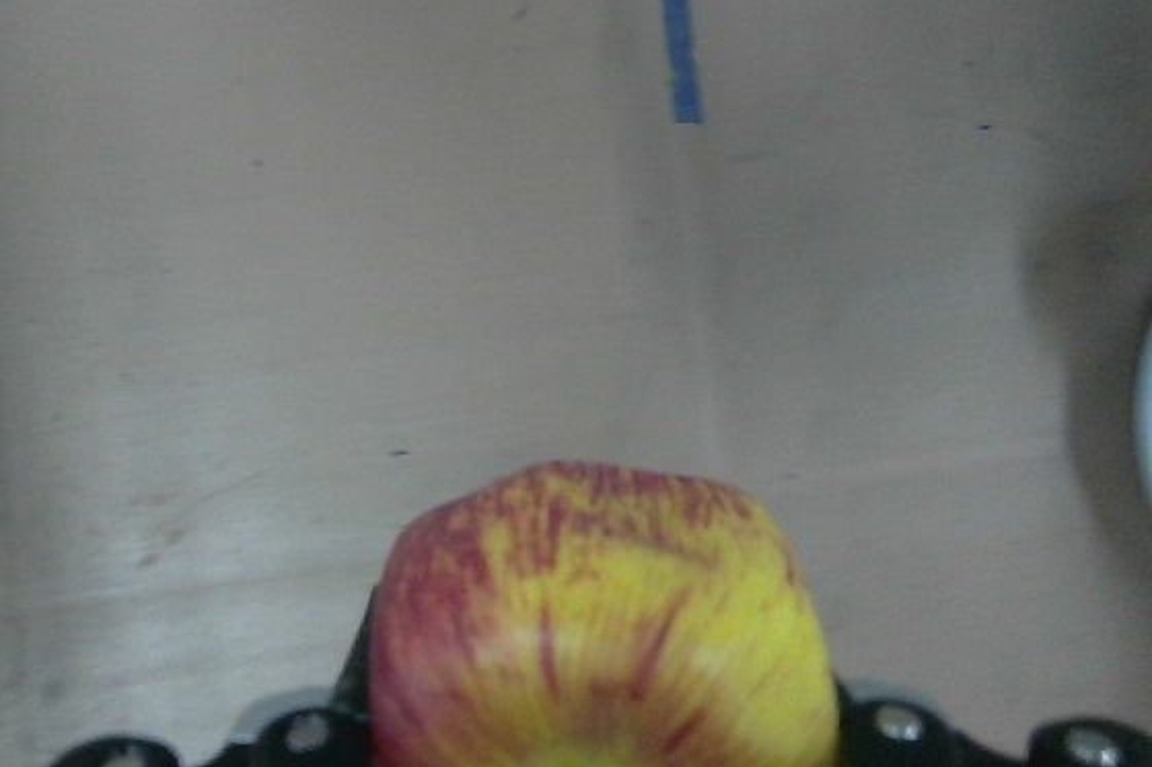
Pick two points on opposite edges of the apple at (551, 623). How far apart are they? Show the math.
Real size ≈ 5.7 cm
Edges: (373, 623), (817, 623)
Size in pixels = 817 − 373 = 444 px
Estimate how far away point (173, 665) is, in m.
0.320
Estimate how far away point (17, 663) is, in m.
0.317
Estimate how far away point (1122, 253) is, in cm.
34.0
